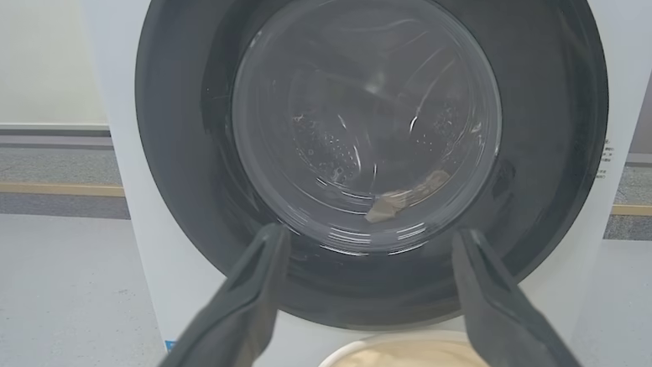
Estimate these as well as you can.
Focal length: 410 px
Q: Compute the depth of point (147, 239) in camera coordinates. Answer in cm. No need to be exact. Tell me briefly.
A: Roughly 57 centimetres from the viewpoint.
Q: Estimate the camera's range to point (176, 31). Answer in cm. No need to be exact. Tell me briefly.
A: Maybe 43 centimetres.
Q: How far is point (29, 252) from where the picture was taken, in cm? No need to be exact. Tell me briefly.
A: Roughly 127 centimetres from the viewpoint.
Q: Is point (534, 61) in excess of 20 centimetres from the lens? (yes/no)
A: yes
Q: Of point (73, 267) and point (400, 334), which has the smaller depth? Answer in a sentence.
A: Point (400, 334) is nearer.
Q: Depth of point (574, 179) from the viewer, in cm? No need to be exact. Answer in a sentence.
A: That's 39 centimetres.
